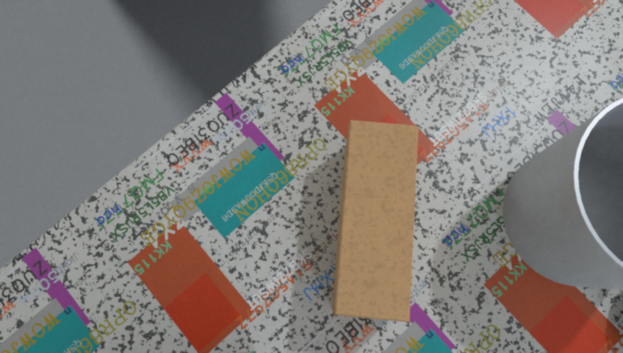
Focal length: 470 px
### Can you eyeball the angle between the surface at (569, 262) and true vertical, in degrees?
About 2°

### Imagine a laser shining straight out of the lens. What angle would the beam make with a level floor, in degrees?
About 77°

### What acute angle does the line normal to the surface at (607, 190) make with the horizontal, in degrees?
About 90°

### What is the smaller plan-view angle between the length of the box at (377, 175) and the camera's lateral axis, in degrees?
About 85°

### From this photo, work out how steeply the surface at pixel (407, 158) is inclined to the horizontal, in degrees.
About 0°

